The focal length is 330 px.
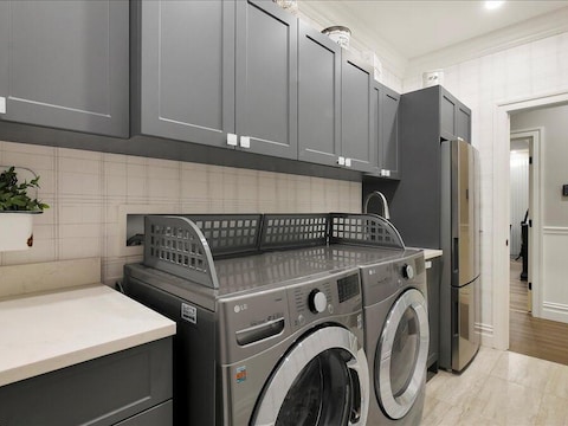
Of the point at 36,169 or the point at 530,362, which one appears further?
the point at 530,362

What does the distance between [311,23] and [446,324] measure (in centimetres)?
249

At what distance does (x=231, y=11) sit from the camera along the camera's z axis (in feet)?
4.35

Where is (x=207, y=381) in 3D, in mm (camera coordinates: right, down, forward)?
(-210, 459, 880)

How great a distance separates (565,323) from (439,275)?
2.36 meters

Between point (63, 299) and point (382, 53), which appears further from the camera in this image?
point (382, 53)

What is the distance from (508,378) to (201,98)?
9.42 feet

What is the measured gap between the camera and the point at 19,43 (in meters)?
0.88

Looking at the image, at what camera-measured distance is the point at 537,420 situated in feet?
6.65

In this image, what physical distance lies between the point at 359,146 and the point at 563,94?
197 centimetres

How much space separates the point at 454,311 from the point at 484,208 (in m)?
1.13

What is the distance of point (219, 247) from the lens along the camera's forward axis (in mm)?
1637

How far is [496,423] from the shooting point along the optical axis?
1.98 metres

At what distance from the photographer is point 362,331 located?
1.34 m

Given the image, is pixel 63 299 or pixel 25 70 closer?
pixel 25 70

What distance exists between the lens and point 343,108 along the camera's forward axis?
6.64 feet

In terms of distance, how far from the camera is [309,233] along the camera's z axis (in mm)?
2154

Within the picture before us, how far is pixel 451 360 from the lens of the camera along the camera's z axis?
2584mm

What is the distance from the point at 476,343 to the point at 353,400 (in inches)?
84.5

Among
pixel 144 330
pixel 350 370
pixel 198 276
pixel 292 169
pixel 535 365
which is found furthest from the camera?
pixel 535 365

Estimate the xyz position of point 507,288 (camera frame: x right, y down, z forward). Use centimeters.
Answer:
(203, 69, 315)

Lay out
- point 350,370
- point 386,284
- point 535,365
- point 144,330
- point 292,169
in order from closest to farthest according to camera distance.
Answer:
point 144,330, point 350,370, point 386,284, point 292,169, point 535,365

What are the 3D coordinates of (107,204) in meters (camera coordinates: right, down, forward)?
(-0.77, -0.04, 1.37)
